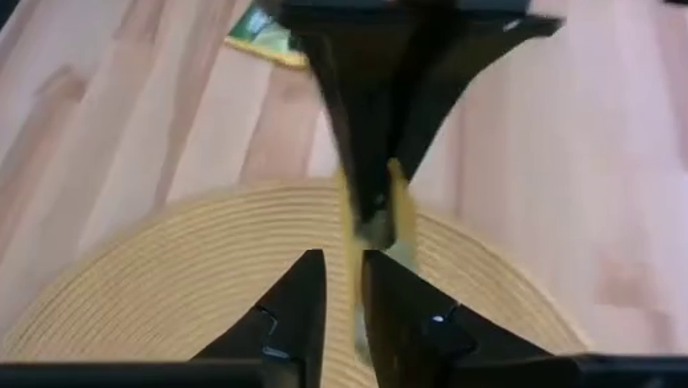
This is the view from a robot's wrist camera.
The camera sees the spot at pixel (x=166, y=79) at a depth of 31 cm.
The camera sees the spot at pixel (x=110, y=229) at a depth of 26 cm.
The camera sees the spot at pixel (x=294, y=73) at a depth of 32 cm.
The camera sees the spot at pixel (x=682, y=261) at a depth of 27 cm.
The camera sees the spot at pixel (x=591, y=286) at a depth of 26 cm.
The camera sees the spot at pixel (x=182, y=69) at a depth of 32 cm.
